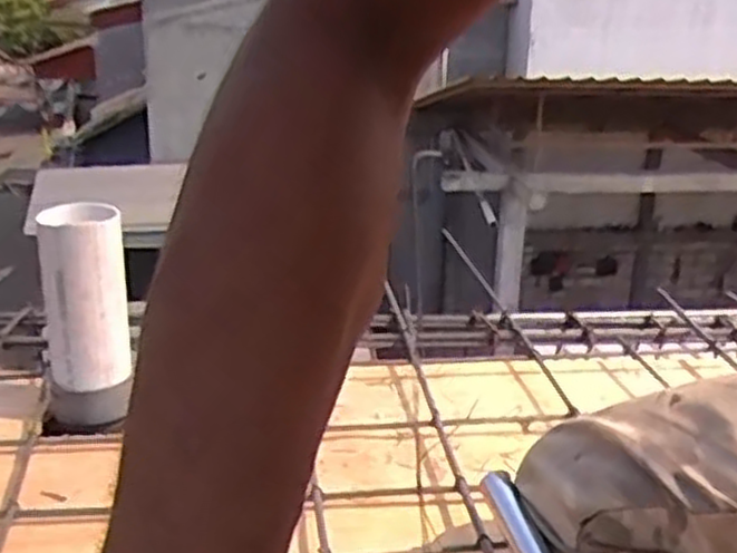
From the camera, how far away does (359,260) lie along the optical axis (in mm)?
286

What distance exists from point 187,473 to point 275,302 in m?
0.058

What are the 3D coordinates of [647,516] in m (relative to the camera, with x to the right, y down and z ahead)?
(0.179, 0.154, 0.550)

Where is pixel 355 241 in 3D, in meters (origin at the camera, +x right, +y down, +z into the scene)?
(-0.004, -0.012, 0.287)

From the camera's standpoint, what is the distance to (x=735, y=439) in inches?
20.48

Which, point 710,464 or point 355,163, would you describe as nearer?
point 355,163

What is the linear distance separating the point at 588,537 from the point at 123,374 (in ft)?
1.671

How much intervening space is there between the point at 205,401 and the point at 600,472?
401 mm

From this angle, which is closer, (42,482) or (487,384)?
(42,482)

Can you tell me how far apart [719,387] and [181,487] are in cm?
42.8

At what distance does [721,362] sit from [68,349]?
2.569 ft

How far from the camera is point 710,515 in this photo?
50.6 centimetres

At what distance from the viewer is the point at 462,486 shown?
2.501 ft

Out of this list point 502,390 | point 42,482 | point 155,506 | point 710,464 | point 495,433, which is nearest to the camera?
point 155,506

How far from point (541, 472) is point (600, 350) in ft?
1.559

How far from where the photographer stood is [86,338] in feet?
2.782

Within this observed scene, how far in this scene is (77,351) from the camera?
2.861 feet

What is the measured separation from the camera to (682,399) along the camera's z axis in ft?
1.897

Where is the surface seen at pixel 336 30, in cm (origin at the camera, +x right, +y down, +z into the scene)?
(-1.1, -8.4, 29.5)

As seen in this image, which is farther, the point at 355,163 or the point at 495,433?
the point at 495,433

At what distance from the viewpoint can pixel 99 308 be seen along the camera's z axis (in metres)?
0.856

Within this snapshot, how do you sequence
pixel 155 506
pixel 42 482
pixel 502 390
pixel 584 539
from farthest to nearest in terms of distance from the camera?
pixel 502 390
pixel 42 482
pixel 584 539
pixel 155 506

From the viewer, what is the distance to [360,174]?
292 mm
